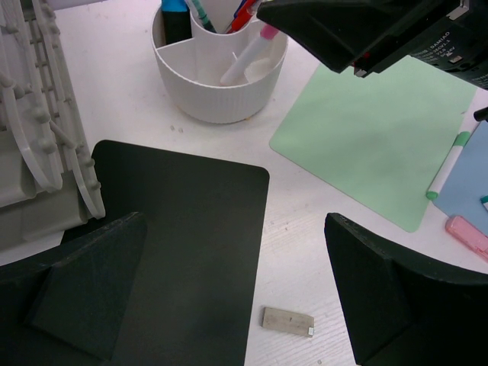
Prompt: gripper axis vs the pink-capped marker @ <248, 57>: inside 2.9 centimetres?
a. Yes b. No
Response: a. Yes

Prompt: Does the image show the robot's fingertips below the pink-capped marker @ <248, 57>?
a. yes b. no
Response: a. yes

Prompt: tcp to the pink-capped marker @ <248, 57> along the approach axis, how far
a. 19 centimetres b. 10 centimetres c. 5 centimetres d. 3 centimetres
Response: a. 19 centimetres

